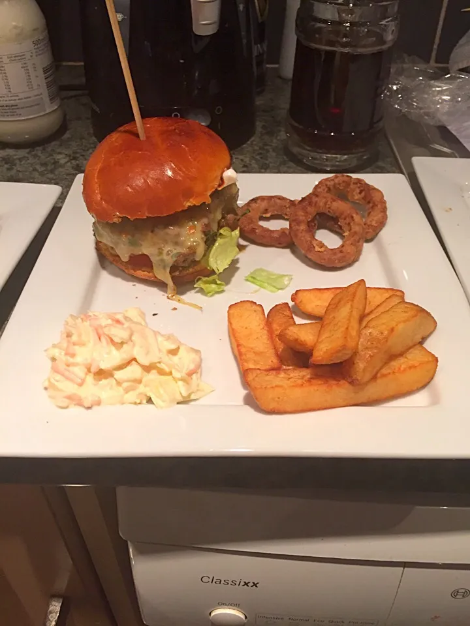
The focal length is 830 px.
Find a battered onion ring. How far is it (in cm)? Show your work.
Pixel: (309, 229)
Edge pixels: (296, 204), (358, 257)
Size in pixels = √((358 - 296)² + (257 - 204)²) = 82 px
Real size ≈ 5.9 cm
Distance = focal length × real size / size in pixels = 830 × 5.9 / 82 = 59.7 cm
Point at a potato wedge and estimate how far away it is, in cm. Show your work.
Pixel: (336, 389)
Edge pixels: (254, 396), (435, 371)
Size in pixels = √((435 - 254)² + (396 - 371)²) = 183 px
Real size ≈ 10.4 cm
Distance = focal length × real size / size in pixels = 830 × 10.4 / 183 = 47.2 cm
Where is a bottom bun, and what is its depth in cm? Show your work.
Pixel: (149, 274)
Edge pixels: (97, 250), (211, 273)
Size in pixels = √((211 - 97)² + (273 - 250)²) = 116 px
Real size ≈ 8.0 cm
Distance = focal length × real size / size in pixels = 830 × 8.0 / 116 = 57.2 cm
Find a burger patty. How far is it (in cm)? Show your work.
Pixel: (172, 233)
Edge pixels: (114, 250), (237, 214)
Size in pixels = √((237 - 114)² + (250 - 214)²) = 128 px
Real size ≈ 8.6 cm
Distance = focal length × real size / size in pixels = 830 × 8.6 / 128 = 55.8 cm
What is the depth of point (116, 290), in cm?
57.0
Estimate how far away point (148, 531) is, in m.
0.494
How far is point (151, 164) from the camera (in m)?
0.545
